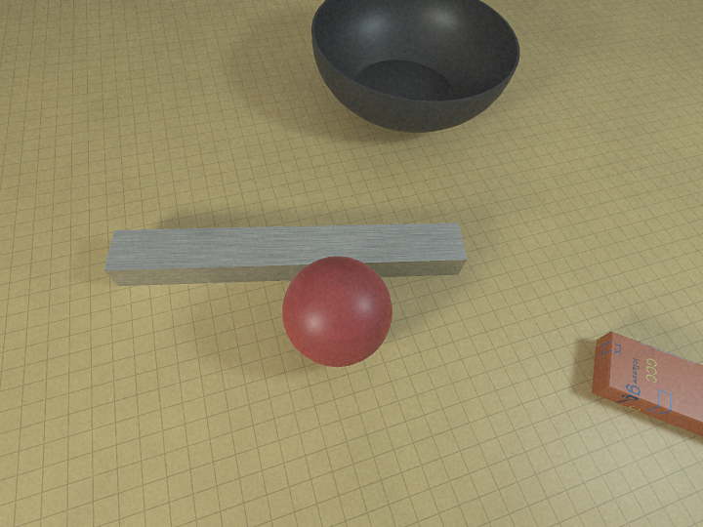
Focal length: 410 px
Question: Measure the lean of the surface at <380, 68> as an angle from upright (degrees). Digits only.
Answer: 90

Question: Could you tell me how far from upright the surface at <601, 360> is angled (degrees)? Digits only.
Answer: 0

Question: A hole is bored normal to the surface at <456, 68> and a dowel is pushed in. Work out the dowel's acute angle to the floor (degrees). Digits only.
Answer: 53

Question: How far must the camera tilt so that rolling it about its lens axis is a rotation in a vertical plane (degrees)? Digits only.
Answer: 60

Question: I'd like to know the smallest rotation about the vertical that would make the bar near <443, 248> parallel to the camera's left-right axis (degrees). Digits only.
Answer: 4

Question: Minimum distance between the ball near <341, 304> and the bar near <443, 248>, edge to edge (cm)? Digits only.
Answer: 0.7

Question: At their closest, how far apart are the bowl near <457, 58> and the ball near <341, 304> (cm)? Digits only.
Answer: 11.2

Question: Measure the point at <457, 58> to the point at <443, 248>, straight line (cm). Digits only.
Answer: 19.9

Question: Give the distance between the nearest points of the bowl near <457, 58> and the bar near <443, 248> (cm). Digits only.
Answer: 7.2

